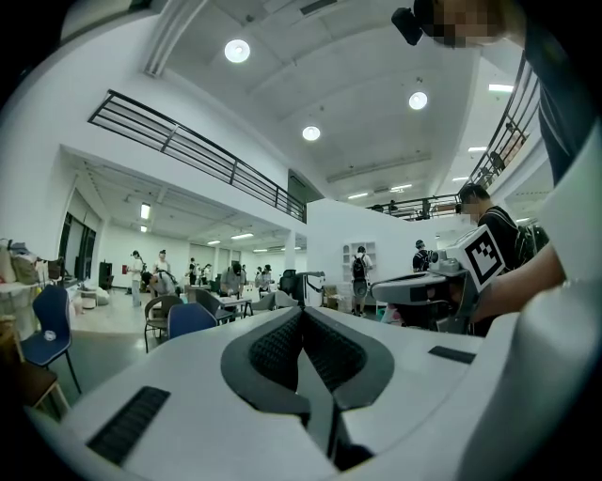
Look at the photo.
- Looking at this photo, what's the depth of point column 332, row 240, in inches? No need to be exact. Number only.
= 191
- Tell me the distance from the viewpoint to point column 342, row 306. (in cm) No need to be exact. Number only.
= 367
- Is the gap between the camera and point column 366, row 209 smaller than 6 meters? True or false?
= true
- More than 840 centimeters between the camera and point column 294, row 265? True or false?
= false
